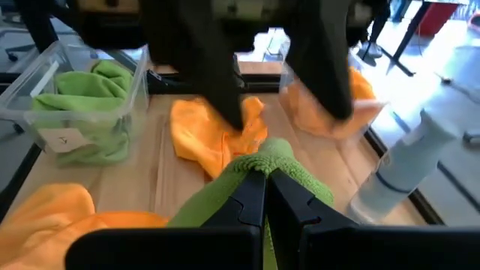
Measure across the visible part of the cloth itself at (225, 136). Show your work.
Real span ≈ 20.9 cm
Edges: (172, 138), (266, 136)
Span in pixels = sqrt((266 - 172)^2 + (138 - 136)^2) = 94 px
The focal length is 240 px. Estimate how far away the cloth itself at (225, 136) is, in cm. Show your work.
Distance from the camera = focal length * real span / span in pixels = 240 * 20.9 / 94 = 53.4 cm
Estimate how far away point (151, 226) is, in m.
0.388
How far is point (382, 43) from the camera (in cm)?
336.6
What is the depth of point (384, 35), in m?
3.496
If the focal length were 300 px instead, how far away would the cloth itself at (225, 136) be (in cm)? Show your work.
Distance from the camera = focal length * real span / span in pixels = 300 * 20.9 / 94 = 66.7 cm
